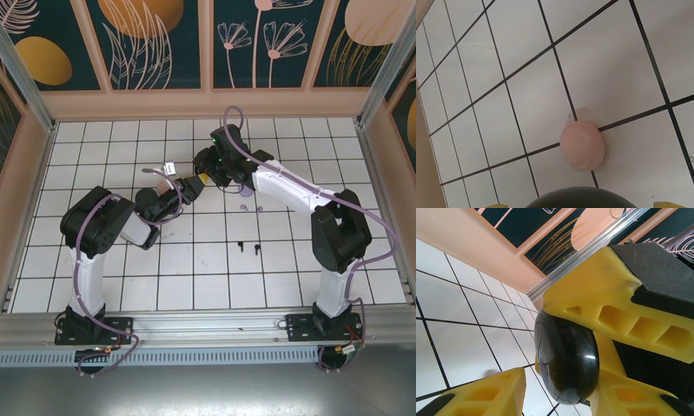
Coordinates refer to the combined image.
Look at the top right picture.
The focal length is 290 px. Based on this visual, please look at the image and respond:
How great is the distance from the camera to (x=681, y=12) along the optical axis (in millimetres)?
208

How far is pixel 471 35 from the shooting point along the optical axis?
43.4cm

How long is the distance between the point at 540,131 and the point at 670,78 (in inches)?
6.62

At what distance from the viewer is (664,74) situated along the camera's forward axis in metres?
0.222

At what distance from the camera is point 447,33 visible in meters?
0.492

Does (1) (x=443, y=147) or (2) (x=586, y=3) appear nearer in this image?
(2) (x=586, y=3)

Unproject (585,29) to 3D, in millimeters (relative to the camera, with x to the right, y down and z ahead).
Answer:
(29, -70, 276)

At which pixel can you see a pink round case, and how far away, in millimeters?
(582,145), 269 millimeters

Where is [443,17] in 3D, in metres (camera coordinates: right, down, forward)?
(-0.182, -0.141, 0.494)

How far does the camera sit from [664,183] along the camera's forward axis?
0.757 ft

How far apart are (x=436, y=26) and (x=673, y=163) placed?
453mm

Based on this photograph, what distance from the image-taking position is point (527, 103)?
353mm

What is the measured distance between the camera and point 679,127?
217 mm

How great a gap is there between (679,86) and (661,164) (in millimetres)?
65

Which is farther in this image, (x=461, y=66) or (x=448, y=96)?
(x=448, y=96)

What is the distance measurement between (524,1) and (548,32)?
5.4 cm

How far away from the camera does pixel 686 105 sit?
21.2cm

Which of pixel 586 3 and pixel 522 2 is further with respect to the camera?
pixel 522 2
